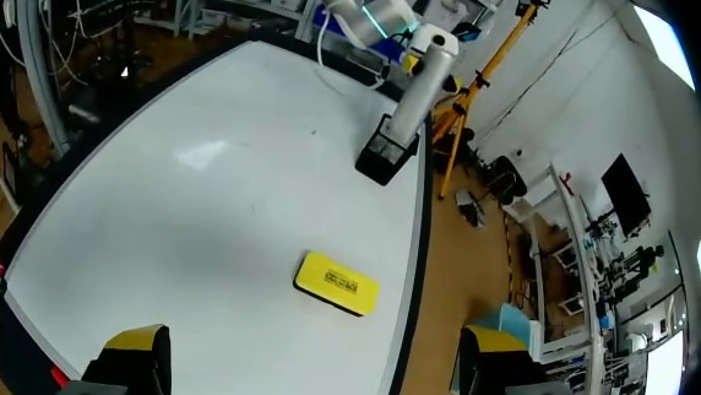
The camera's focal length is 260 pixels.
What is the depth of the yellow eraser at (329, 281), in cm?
34.4
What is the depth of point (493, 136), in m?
2.137
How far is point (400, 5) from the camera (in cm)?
39.5
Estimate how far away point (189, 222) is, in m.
0.324
